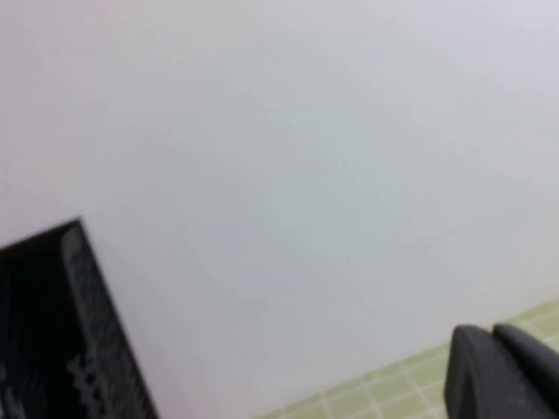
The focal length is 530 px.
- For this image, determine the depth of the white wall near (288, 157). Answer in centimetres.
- 48.7 cm
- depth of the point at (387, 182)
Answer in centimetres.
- 50.8 cm
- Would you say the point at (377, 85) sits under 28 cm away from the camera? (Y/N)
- N
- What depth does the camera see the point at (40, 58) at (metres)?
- 0.438 m
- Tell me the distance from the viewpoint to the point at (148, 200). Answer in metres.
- 0.480 m
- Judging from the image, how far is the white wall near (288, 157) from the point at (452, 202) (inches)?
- 6.7 in
